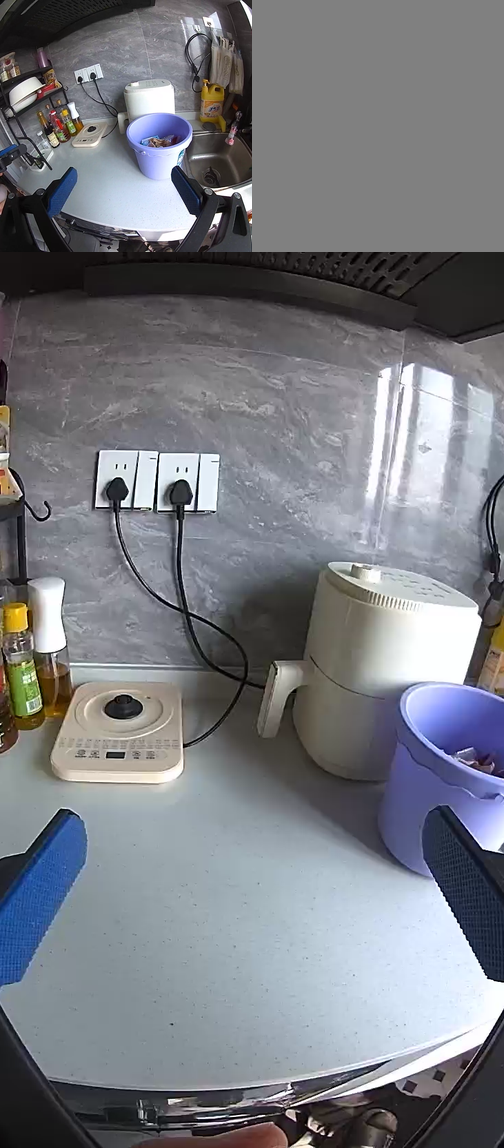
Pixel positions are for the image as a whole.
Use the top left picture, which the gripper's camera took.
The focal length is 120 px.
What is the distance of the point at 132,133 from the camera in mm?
374

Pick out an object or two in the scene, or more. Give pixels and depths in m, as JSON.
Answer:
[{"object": "yellow soap bottle", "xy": [212, 103], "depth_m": 0.497}, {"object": "trash", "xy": [160, 142], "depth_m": 0.374}, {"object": "cream appliance", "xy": [150, 100], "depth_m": 0.413}, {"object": "bucket", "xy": [159, 155], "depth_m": 0.266}, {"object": "sink", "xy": [220, 161], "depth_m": 0.494}]

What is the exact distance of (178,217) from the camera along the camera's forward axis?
231mm

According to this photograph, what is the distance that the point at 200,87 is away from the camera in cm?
54.3

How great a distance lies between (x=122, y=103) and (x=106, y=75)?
7.48 inches

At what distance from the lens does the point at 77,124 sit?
2.429ft

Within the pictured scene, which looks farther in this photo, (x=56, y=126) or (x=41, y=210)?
(x=56, y=126)

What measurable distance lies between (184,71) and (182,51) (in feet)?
0.379

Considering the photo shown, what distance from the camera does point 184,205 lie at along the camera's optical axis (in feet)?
0.851

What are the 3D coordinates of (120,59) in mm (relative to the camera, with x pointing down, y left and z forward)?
(-353, 26, 561)

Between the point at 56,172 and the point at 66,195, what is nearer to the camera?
the point at 66,195

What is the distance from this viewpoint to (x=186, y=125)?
1.080 feet

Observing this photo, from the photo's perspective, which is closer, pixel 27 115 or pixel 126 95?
pixel 126 95

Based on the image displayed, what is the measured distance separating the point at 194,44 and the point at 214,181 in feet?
2.300

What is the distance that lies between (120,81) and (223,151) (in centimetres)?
71.6

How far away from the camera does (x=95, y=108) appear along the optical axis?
2.431ft

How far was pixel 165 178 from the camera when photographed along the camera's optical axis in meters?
0.343

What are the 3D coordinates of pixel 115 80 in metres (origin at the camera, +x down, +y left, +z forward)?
(-0.256, 0.058, 0.627)
